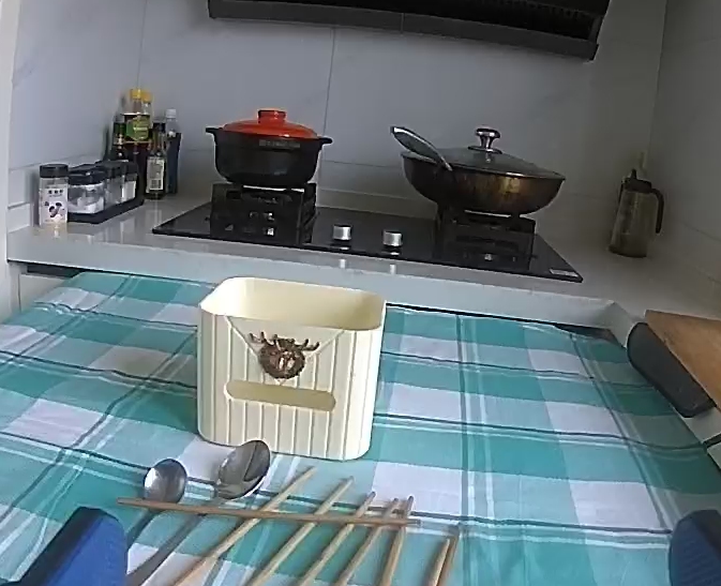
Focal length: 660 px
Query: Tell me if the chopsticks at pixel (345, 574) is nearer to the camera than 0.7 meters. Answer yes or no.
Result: Yes
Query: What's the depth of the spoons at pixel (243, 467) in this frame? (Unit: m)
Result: 0.526 meters
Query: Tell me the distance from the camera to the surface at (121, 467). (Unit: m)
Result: 0.527 meters
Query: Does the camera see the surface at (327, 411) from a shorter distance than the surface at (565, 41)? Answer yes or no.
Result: Yes
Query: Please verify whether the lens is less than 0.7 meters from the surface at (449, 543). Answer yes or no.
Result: Yes
